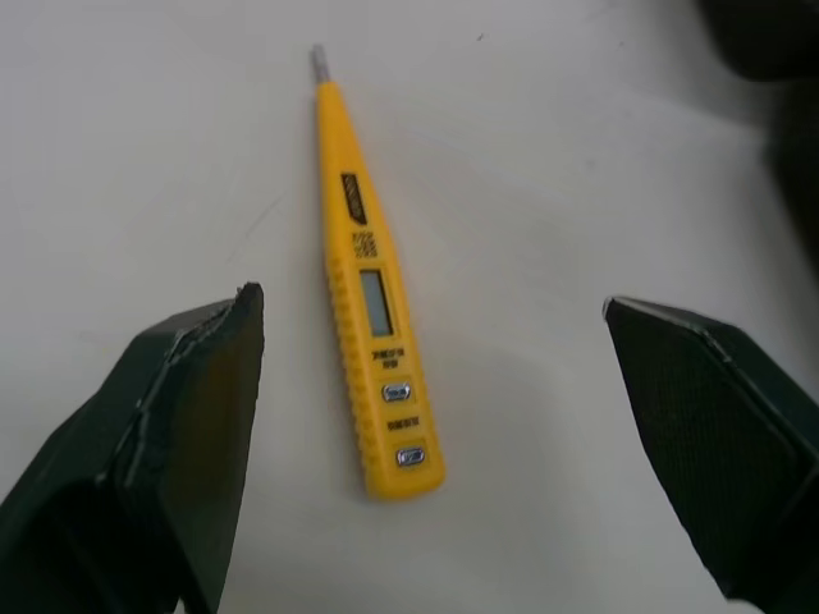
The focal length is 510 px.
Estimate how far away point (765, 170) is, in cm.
15.6
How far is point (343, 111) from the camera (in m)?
0.161
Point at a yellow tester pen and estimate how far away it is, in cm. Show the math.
Position in the image: (373, 307)
Edges: (329, 278), (398, 264)
Span in the image = √((398 - 329)² + (278 - 264)²) = 70 px
Physical span ≈ 2.0 cm
Distance from the camera = focal length · physical span / span in the image = 510 · 2.0 / 70 = 14.6 cm
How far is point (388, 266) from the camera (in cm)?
14.5
